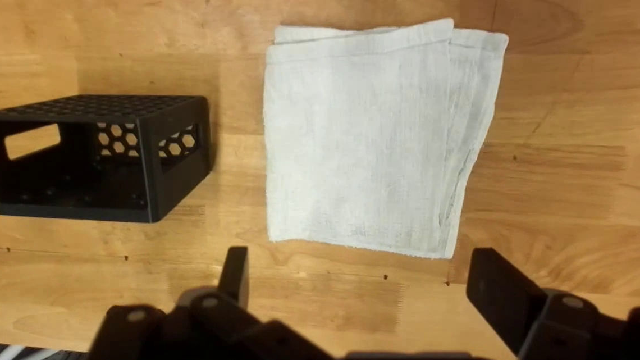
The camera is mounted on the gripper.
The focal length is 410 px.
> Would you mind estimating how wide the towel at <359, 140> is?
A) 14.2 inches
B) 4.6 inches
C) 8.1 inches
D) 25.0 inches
C
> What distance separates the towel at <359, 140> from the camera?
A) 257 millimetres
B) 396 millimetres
B
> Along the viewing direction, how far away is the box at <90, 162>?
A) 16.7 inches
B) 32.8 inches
A
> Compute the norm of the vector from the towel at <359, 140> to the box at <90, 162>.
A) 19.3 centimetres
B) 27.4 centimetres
B
